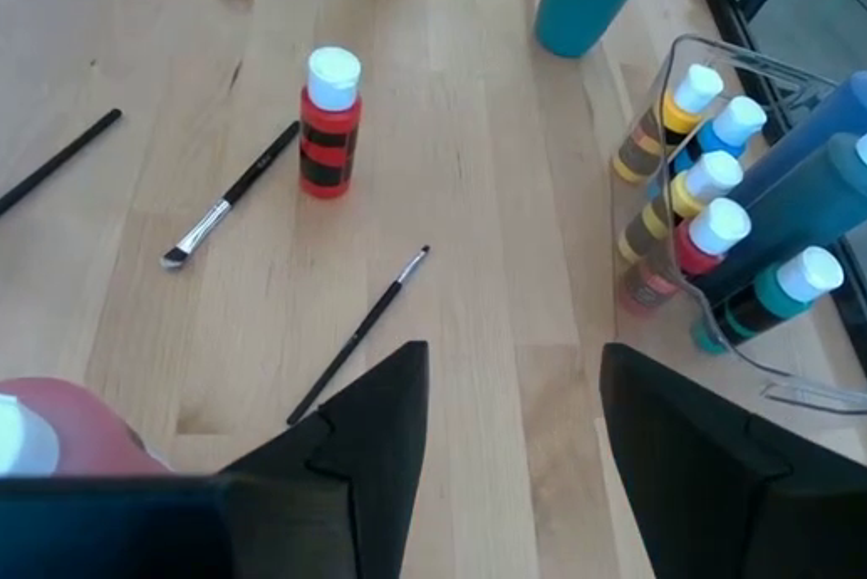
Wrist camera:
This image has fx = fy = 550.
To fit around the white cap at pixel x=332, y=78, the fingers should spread 2.6 cm.
